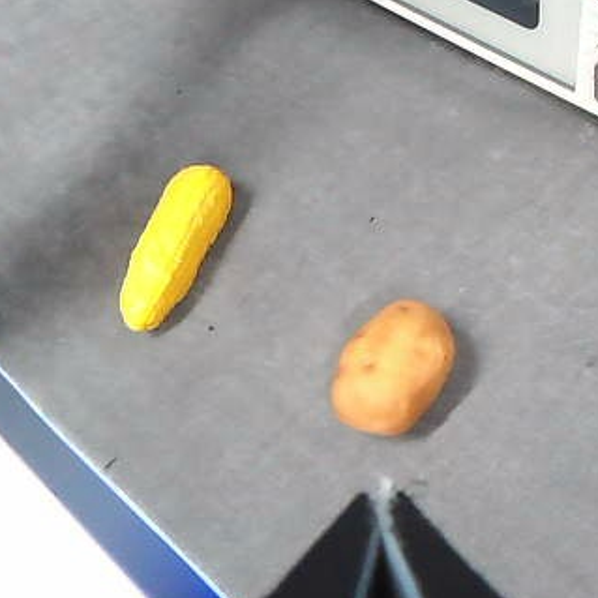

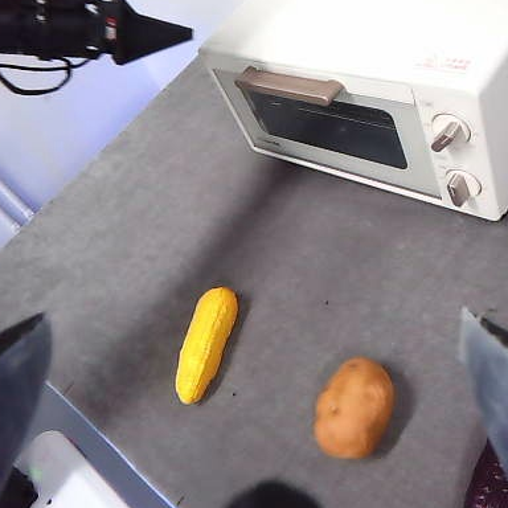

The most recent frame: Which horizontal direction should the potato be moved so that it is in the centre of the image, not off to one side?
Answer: Left
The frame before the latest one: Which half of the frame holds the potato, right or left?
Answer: Right
